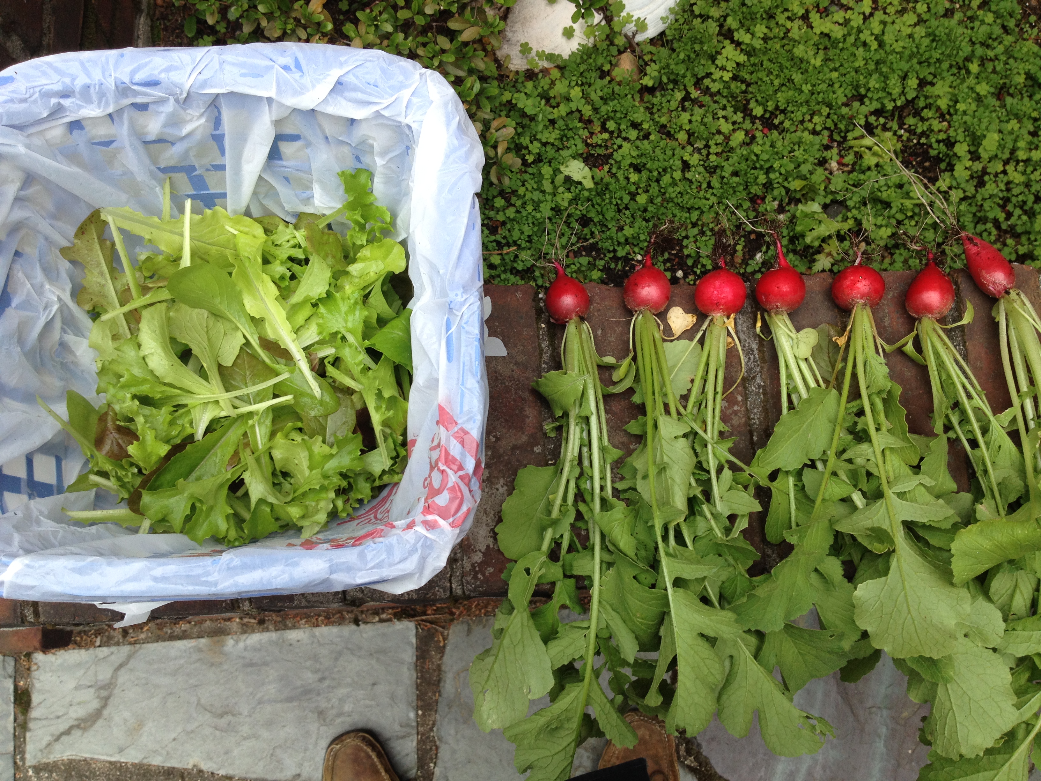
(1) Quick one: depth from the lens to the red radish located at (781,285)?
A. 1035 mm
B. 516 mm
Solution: B
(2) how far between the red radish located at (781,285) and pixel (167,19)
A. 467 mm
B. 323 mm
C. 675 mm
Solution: A
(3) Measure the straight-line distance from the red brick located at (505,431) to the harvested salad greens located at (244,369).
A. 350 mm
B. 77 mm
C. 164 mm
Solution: C
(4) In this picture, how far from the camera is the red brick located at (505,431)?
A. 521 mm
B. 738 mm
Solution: A
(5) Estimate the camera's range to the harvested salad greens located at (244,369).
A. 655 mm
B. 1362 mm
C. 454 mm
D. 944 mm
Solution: C
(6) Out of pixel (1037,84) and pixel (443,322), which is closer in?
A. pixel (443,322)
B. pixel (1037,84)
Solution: A
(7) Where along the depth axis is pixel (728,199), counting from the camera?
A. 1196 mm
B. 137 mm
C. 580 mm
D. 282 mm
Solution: C
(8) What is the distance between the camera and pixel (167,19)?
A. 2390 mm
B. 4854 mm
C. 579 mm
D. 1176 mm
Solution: C
